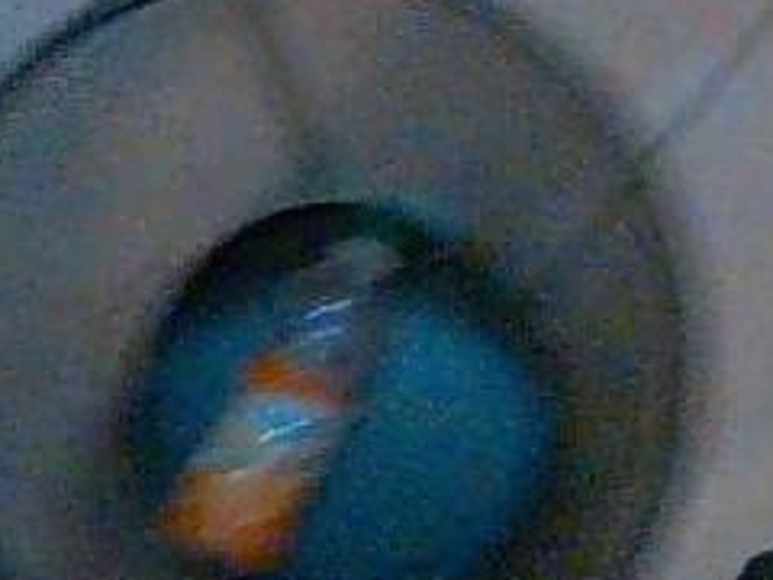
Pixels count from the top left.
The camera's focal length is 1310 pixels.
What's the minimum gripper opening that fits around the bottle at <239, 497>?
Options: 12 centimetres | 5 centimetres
5 centimetres
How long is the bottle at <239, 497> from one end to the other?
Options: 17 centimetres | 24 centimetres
17 centimetres
